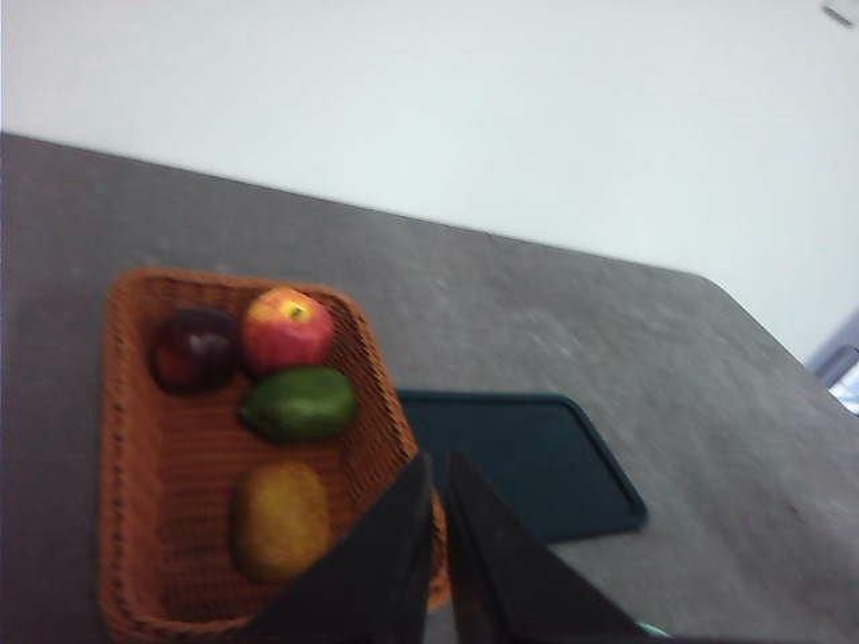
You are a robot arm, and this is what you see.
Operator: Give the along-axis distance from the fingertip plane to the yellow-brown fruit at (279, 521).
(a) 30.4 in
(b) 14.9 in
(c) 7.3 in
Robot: (c)
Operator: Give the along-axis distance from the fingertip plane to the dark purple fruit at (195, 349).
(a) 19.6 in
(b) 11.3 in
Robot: (b)
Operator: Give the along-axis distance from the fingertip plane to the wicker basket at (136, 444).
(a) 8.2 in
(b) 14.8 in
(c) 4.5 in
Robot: (a)
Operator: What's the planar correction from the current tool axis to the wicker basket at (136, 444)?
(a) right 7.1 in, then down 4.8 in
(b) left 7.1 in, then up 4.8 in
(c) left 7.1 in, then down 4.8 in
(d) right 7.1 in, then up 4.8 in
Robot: (c)
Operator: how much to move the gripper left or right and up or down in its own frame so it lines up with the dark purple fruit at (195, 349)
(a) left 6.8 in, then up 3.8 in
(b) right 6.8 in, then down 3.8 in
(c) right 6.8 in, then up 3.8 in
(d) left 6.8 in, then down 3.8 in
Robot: (d)
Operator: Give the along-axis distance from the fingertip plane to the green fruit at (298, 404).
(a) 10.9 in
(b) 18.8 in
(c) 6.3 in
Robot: (a)
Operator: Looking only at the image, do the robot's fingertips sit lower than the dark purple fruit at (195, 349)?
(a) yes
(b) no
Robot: (a)
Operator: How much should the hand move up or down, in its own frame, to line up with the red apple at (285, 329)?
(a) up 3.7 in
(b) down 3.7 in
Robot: (b)
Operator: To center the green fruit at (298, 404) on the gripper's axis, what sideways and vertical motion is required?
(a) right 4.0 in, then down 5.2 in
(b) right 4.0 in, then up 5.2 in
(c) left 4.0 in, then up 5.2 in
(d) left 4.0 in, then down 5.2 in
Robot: (d)
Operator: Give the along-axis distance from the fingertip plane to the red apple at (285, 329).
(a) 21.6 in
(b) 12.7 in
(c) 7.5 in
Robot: (b)
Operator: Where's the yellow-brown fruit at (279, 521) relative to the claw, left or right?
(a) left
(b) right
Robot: (a)
